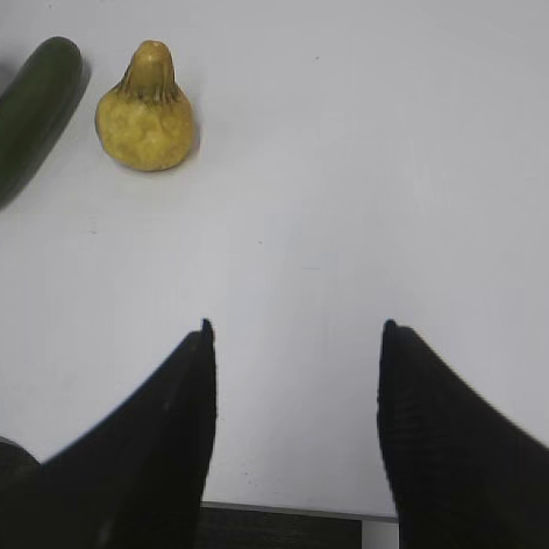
To tow the cucumber toward the nearer side edge of the picture, do you pull it left?
yes
To grab the cucumber, should the gripper move toward the right or left side of the image?
left
To get the pear more centred, should the arm rotate the camera a bit left?
yes
Seen from the wrist camera, if the pear were carried over to a box held by the gripper, which way would the pear move, right or left?
right
